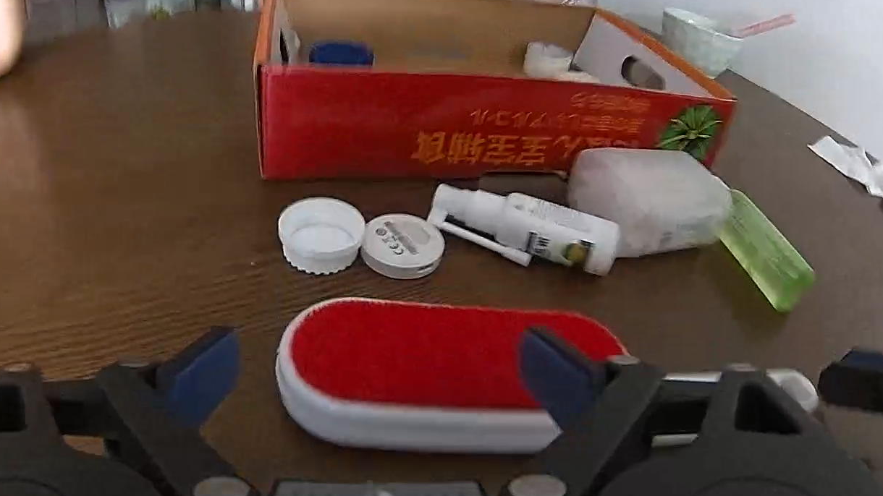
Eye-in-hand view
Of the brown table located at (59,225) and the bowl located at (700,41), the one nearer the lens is the brown table.
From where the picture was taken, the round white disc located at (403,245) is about twenty-six centimetres away.
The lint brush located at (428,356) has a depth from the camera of eighteen centimetres.
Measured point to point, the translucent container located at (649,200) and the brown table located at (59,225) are thirty-two centimetres apart.
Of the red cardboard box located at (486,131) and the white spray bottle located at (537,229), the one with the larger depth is the red cardboard box.
